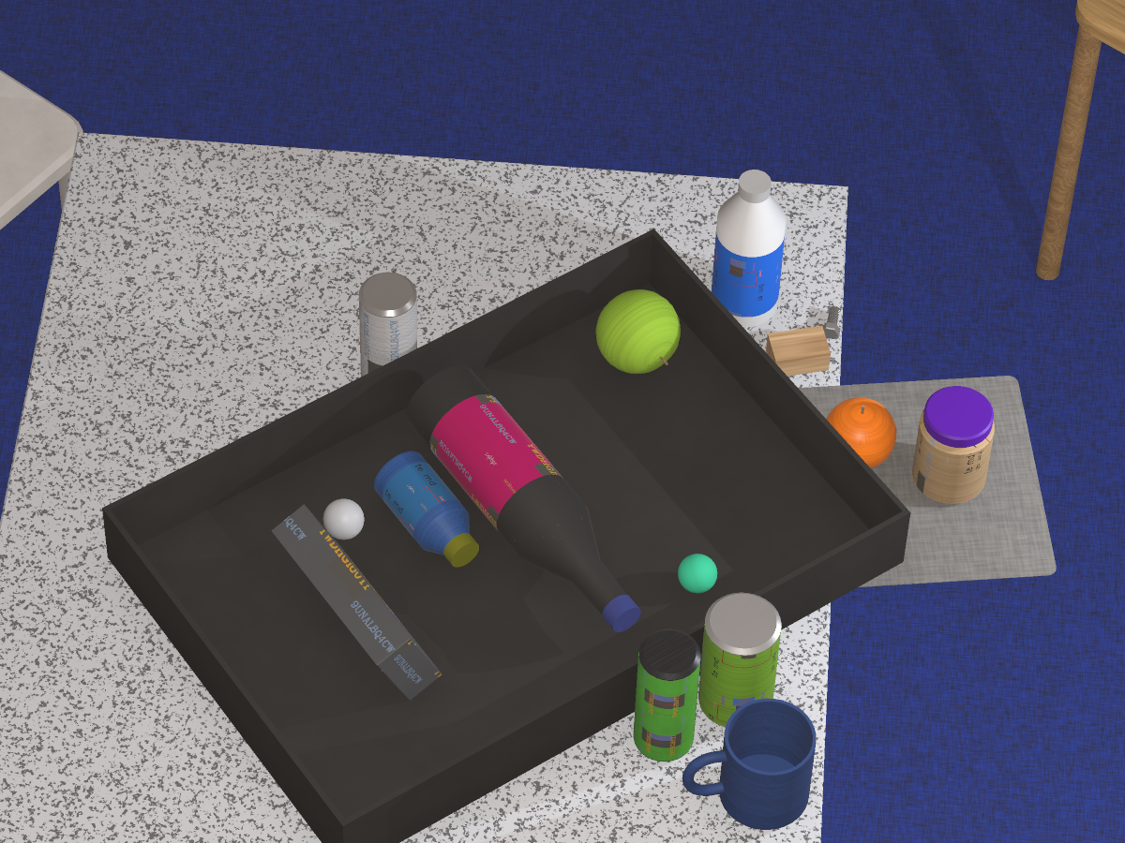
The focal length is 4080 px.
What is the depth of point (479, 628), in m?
3.648
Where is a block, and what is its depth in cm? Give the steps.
Location: (800, 350)
Edges: (769, 355), (828, 347)
Apparent size = √((828 − 769)² + (355 − 347)²) = 60 px
Physical size ≈ 5.6 cm
Distance = focal length × physical size / apparent size = 4080 × 5.6 / 60 = 380.8 cm
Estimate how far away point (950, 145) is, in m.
5.042
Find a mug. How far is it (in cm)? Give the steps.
Location: (761, 764)
Edges: (729, 814), (795, 706)
Apparent size = √((795 − 729)² + (814 − 706)²) = 127 px
Physical size ≈ 11.1 cm
Distance = focal length × physical size / apparent size = 4080 × 11.1 / 127 = 356.6 cm
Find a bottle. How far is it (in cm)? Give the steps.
Location: (749, 251)
Edges: (715, 245), (782, 251)
Apparent size = √((782 − 715)² + (251 − 245)²) = 67 px
Physical size ≈ 6.2 cm
Distance = focal length × physical size / apparent size = 4080 × 6.2 / 67 = 377.6 cm
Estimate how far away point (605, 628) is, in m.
3.651
